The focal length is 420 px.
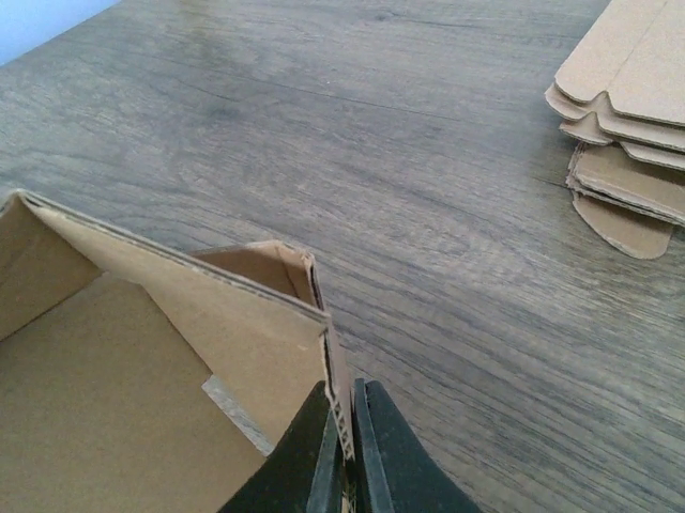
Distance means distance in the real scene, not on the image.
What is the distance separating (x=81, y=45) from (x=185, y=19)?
4.94 inches

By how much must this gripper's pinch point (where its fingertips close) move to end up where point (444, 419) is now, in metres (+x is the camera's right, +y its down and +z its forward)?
(0.042, 0.034, 0.078)

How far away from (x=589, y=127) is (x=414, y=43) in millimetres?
196

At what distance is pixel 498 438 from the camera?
6.51 inches

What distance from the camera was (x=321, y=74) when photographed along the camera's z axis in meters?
0.360

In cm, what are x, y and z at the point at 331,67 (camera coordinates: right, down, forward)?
(-0.8, -16.5, 36.4)

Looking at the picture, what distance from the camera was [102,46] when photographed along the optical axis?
47.2 centimetres

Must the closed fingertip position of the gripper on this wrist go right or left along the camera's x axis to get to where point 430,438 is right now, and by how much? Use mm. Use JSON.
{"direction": "right", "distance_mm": 35}

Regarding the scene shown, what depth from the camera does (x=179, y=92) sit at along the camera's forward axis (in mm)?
379

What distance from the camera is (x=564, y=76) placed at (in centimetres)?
25.3

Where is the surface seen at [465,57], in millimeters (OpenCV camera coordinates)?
(103, -165, 343)

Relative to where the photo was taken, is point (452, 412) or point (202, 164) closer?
point (452, 412)

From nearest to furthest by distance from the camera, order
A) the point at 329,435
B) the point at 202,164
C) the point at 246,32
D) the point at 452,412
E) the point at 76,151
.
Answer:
the point at 329,435 → the point at 452,412 → the point at 202,164 → the point at 76,151 → the point at 246,32

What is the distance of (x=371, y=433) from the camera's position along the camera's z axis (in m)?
0.070

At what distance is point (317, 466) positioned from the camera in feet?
0.204

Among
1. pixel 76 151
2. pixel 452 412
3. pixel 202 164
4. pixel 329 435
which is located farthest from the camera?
pixel 76 151

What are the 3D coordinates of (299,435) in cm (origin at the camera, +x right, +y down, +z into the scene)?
(-0.7, 2.9, 6.8)

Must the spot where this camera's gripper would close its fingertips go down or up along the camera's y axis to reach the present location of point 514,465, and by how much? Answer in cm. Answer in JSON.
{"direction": "down", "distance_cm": 4.6}

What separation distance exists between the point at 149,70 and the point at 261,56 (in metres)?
0.118

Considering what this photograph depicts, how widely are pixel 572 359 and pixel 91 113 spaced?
1.388 ft

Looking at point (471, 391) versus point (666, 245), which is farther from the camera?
point (666, 245)

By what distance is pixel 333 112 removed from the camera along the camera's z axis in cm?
32.1

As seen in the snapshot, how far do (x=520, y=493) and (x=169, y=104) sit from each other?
1.243ft

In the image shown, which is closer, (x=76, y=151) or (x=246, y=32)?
(x=76, y=151)

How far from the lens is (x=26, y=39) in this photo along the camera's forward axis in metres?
0.538

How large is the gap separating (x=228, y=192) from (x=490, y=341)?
0.622ft

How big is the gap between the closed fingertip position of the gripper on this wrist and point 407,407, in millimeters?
92
